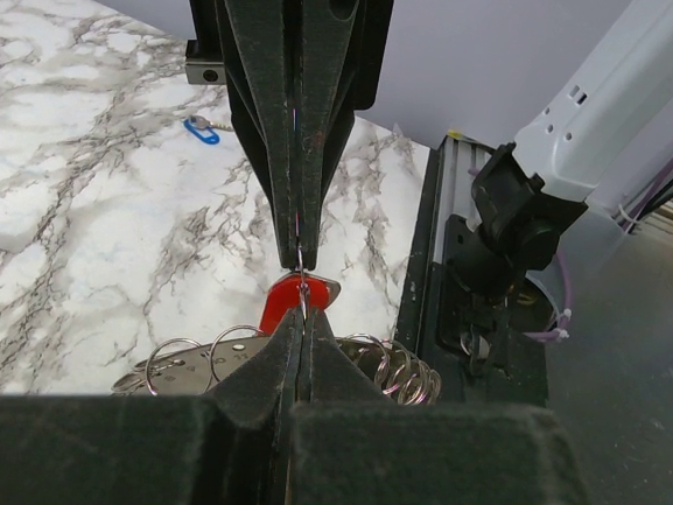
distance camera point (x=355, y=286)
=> 17.1 inches
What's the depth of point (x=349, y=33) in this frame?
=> 5.3 inches
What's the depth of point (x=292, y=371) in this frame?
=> 3.7 inches
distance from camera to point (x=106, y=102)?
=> 19.6 inches
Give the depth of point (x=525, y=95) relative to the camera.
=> 25.5 inches
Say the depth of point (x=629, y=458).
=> 15.7 inches
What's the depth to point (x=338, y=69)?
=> 5.4 inches
